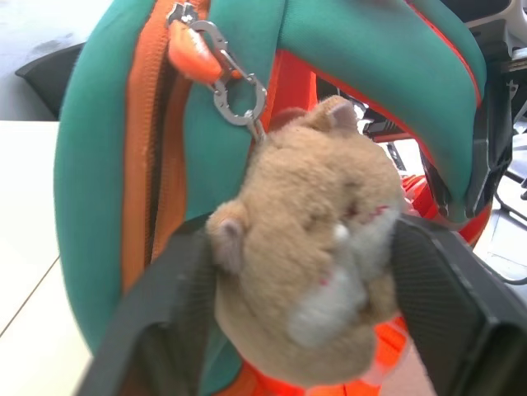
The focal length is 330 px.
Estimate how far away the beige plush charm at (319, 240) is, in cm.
8.9
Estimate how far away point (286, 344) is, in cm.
8.4
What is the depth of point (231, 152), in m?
0.092
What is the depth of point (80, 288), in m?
0.099
